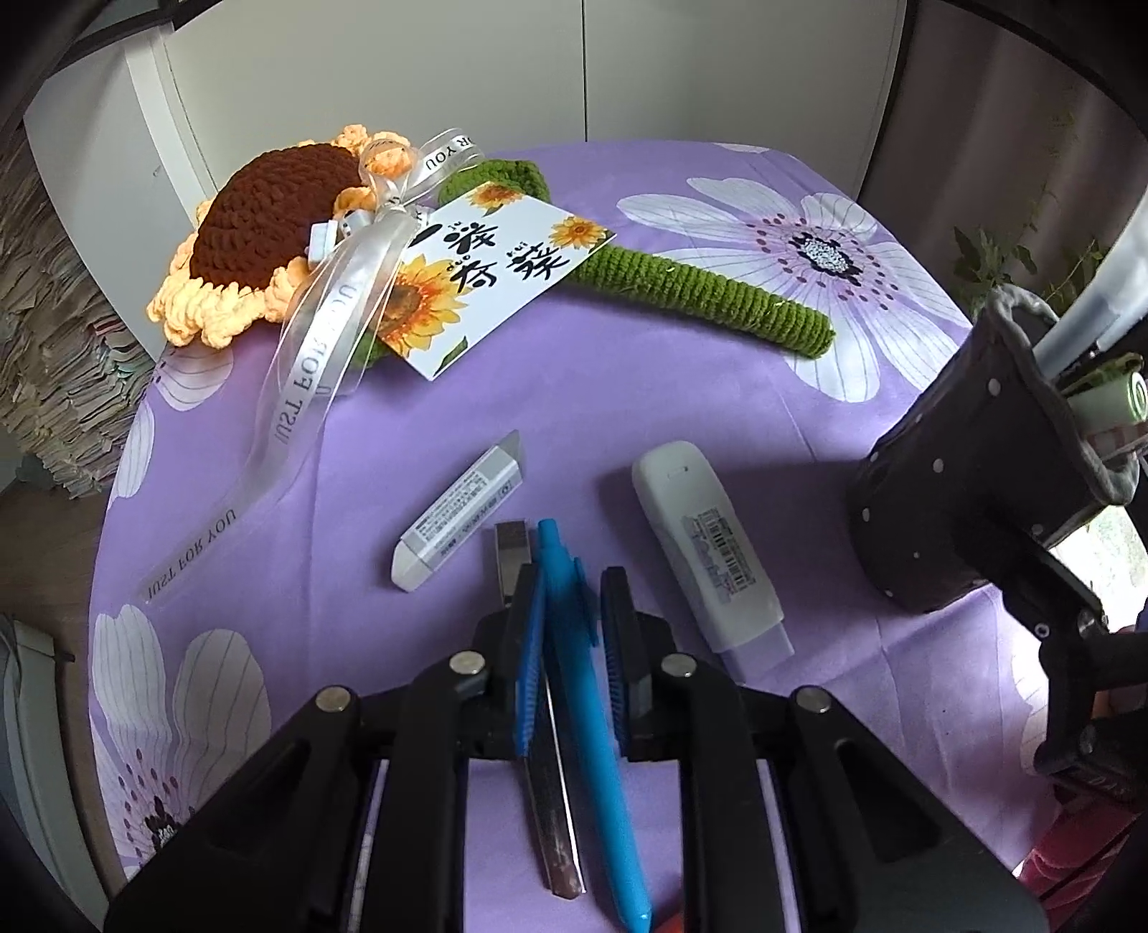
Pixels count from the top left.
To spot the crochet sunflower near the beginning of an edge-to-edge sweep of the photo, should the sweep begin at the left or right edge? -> left
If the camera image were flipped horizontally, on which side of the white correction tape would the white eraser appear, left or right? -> right
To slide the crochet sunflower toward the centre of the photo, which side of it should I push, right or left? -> left
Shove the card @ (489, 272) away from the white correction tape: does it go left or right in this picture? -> left
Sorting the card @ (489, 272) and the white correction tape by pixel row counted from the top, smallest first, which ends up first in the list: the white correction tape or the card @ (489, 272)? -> the card
